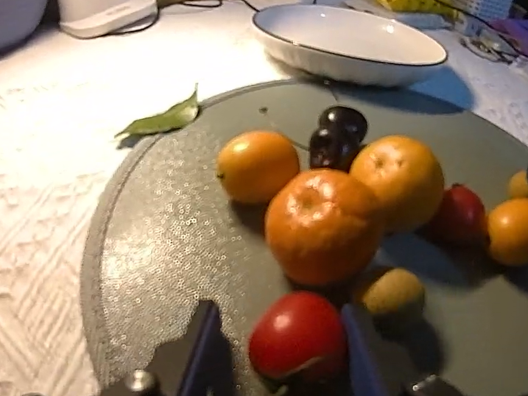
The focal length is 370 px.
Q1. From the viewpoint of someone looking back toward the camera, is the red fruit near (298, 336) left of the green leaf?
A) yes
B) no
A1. A

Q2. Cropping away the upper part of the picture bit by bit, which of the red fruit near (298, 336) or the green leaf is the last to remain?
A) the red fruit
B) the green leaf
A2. A

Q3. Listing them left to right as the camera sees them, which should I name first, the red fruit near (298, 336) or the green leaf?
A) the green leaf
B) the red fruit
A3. A

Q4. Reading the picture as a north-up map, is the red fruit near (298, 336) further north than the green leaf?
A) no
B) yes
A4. A

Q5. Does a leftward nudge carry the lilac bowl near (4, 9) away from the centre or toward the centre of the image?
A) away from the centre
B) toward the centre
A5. A

